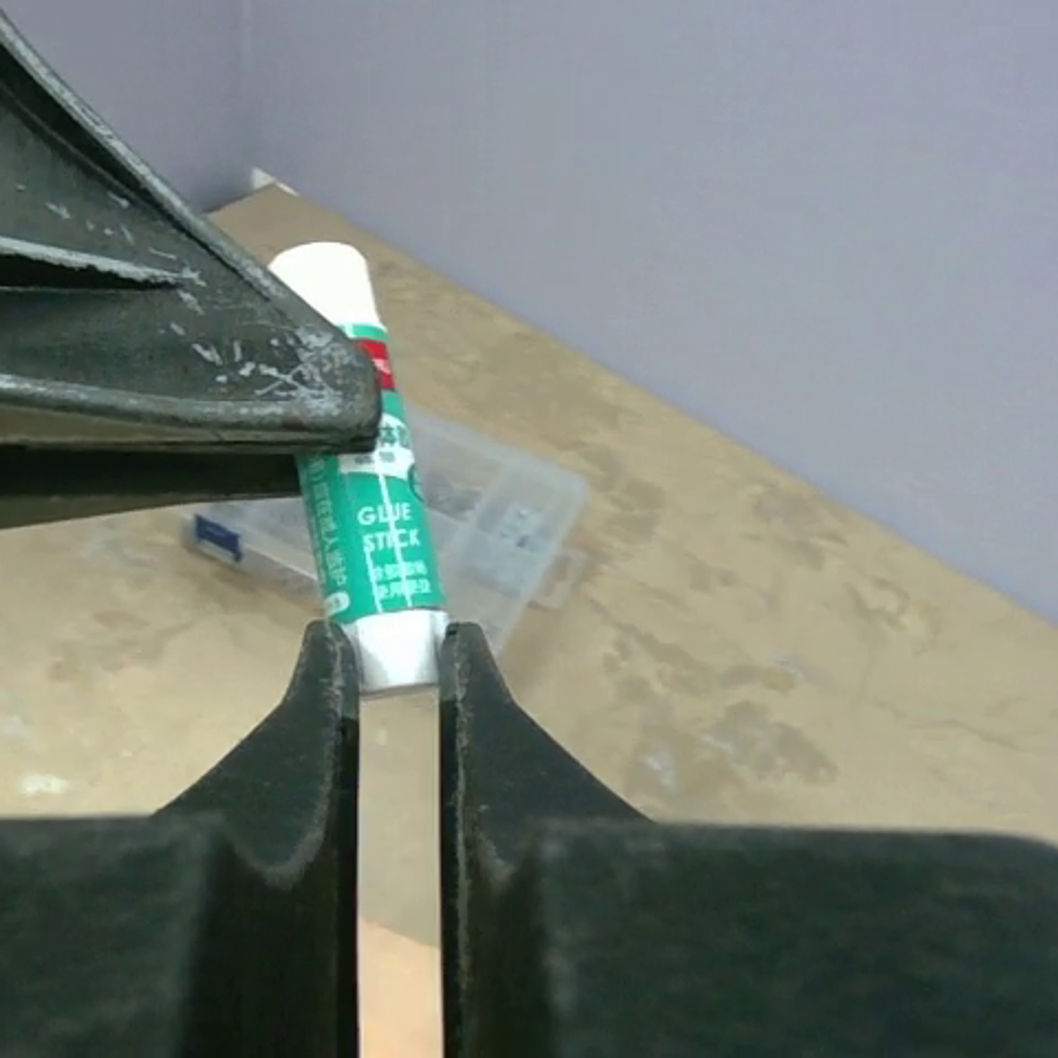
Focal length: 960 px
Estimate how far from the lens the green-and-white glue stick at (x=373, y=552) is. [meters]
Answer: 0.144 m
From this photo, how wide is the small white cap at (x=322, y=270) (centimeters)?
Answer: 1.8 cm
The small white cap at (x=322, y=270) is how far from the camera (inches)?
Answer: 6.0 in
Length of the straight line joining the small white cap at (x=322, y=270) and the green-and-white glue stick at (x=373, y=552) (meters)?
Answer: 0.047 m
